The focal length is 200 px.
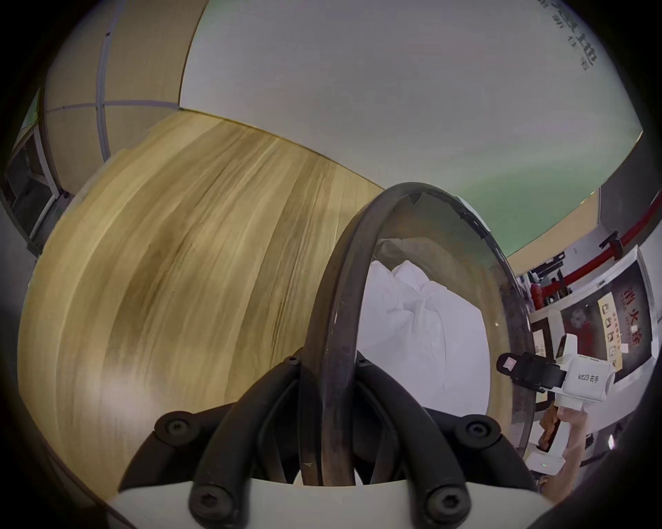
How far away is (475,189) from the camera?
15.52 inches

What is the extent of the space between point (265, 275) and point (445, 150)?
1.426 ft

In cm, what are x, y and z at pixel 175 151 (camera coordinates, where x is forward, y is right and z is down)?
(23.2, -27.0, -19.8)

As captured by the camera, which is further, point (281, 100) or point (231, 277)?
point (281, 100)

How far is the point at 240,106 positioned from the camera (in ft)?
0.958

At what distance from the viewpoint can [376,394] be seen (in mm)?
63

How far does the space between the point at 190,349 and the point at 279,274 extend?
133mm

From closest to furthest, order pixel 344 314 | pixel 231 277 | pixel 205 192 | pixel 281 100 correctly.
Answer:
pixel 344 314 → pixel 231 277 → pixel 205 192 → pixel 281 100

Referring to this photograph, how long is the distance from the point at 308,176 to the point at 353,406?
36.1cm

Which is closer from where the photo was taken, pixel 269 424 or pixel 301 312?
pixel 269 424

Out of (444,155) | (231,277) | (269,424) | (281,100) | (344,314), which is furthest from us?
(444,155)

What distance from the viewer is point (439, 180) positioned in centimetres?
39.9

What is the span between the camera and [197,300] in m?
0.173

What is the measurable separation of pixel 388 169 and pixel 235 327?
427 millimetres

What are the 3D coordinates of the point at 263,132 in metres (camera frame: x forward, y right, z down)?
(0.348, -0.147, -0.291)

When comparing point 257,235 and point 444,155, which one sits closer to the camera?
point 257,235

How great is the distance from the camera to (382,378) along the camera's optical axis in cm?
7.0

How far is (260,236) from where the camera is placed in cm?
24.3

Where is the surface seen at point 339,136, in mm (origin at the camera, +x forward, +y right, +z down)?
(352, 17, -268)

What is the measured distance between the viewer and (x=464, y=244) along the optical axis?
0.799 feet

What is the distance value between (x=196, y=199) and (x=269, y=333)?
0.204m

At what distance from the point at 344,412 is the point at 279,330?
150mm

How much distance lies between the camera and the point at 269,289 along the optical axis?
8.60 inches
